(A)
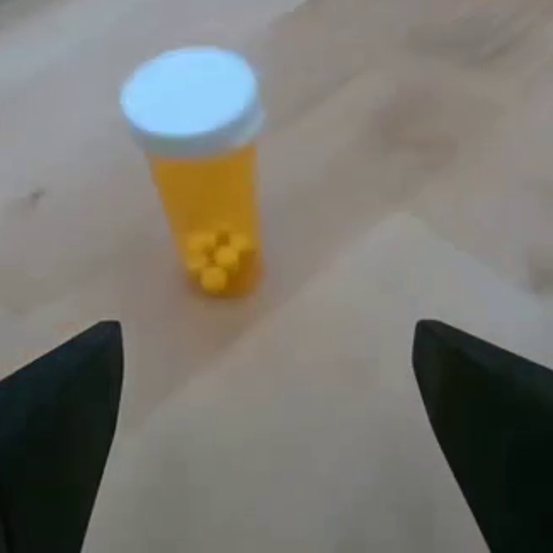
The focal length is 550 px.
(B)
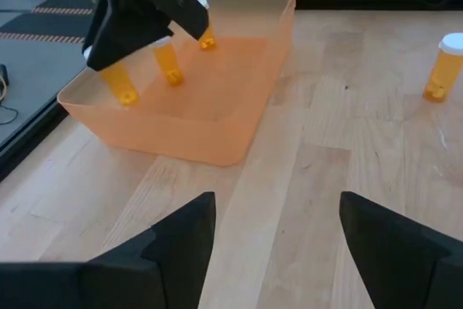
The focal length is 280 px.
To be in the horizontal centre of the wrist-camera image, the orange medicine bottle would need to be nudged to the left.
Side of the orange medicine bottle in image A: left.
